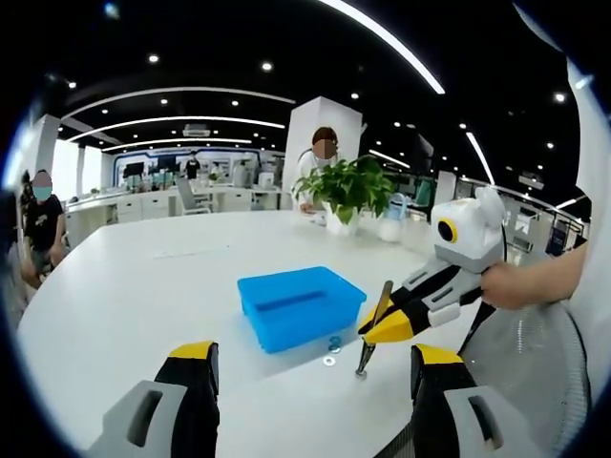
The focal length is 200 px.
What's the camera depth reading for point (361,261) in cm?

57.8 centimetres

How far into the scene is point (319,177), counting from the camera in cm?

77.0 centimetres

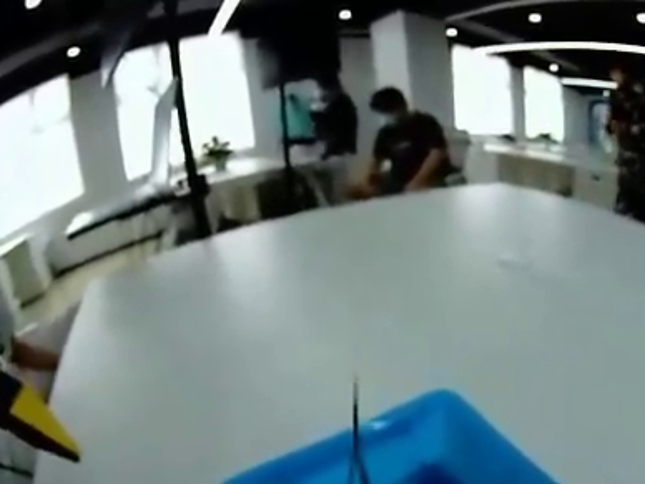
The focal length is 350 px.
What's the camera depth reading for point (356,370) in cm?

26.3 centimetres

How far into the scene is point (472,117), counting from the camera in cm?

456.9 centimetres

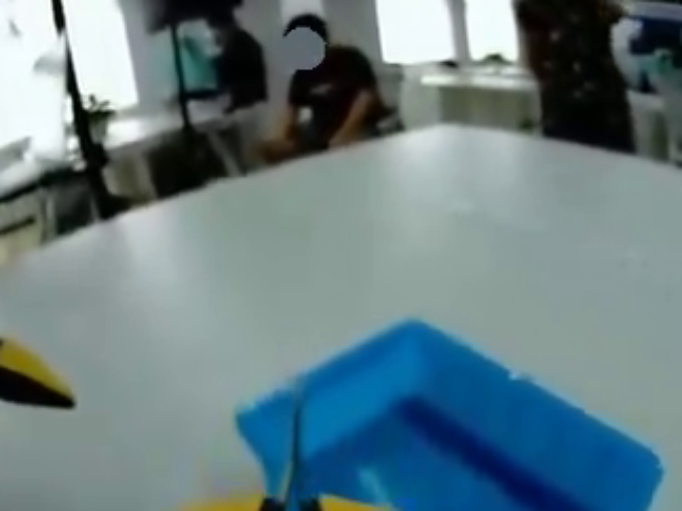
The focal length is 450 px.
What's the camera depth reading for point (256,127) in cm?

235.0 centimetres

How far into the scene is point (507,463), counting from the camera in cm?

20.9 centimetres

